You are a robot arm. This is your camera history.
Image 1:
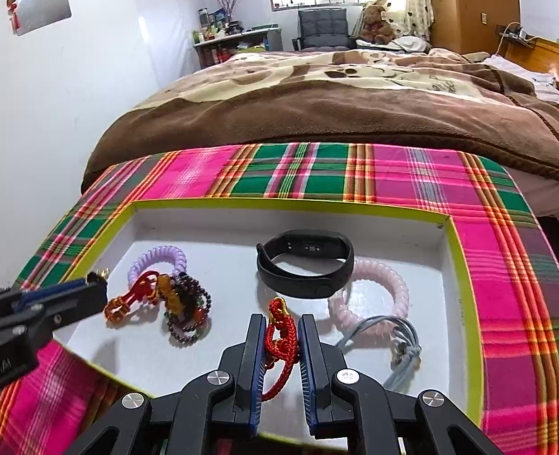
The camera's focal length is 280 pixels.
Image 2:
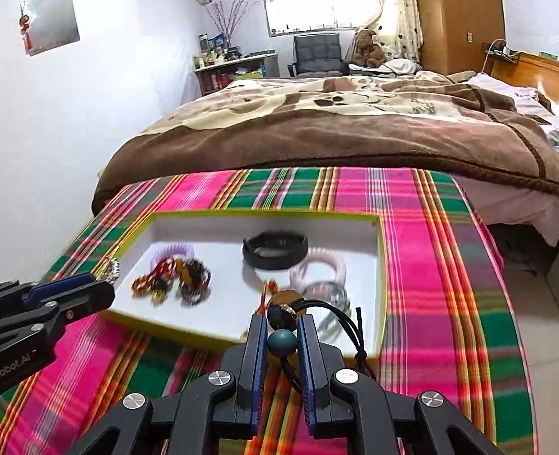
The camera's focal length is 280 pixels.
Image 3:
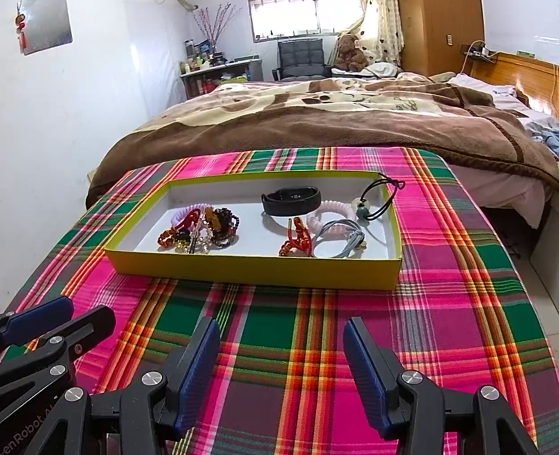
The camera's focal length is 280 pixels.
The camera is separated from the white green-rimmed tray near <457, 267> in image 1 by 0.15 m.
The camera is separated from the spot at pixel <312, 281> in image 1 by 0.15 m.
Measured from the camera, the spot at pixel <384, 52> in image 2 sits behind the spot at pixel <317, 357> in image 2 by 2.11 m.
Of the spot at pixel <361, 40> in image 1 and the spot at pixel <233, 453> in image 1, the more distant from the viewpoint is the spot at pixel <361, 40> in image 1.
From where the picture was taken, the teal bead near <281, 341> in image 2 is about 0.11 m away.
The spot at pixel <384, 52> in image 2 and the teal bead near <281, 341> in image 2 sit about 2.92 m from each other.
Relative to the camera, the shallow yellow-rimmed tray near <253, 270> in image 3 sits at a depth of 0.22 m.
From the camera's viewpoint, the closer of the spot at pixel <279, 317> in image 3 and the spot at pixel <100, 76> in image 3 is the spot at pixel <279, 317> in image 3.
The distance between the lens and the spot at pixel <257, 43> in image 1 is 2.24 m.
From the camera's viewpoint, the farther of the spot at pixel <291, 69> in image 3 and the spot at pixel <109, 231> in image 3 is the spot at pixel <291, 69> in image 3.
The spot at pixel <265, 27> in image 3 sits 2.45 m from the camera.
